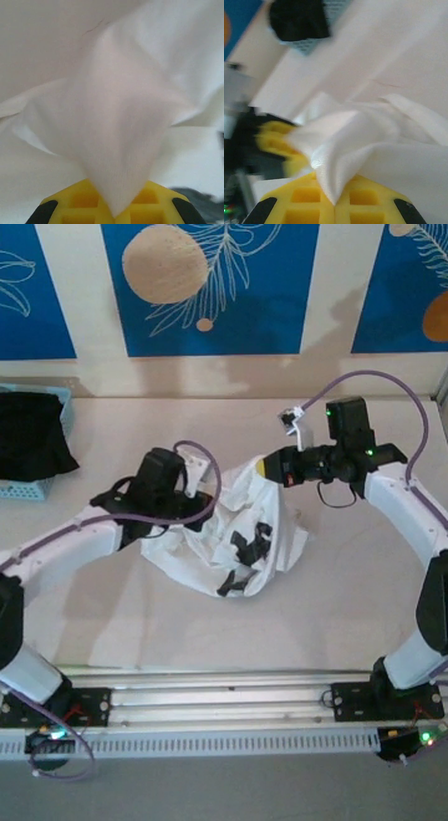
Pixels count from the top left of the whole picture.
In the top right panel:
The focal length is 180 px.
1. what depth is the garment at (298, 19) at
approximately 48.1 centimetres
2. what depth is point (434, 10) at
approximately 35.3 centimetres
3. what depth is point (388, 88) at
approximately 35.0 centimetres
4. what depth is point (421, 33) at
approximately 35.2 centimetres
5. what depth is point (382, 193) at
approximately 6.7 centimetres
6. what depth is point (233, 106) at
approximately 13.4 centimetres
